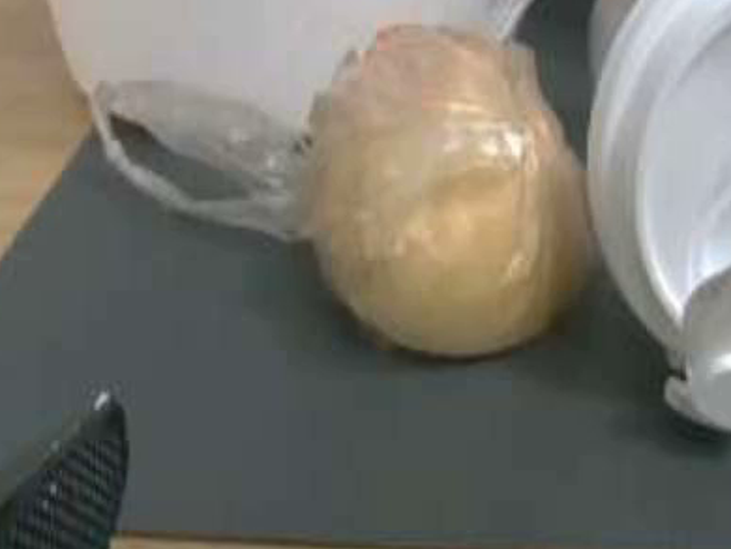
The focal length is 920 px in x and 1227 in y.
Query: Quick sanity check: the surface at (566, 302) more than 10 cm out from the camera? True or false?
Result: true
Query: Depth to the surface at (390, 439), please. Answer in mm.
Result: 230 mm
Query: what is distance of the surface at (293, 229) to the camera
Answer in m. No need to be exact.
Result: 0.30 m
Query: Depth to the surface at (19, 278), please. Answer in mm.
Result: 294 mm
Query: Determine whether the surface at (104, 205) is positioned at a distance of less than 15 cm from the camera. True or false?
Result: false
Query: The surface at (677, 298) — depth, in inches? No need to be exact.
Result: 9 in
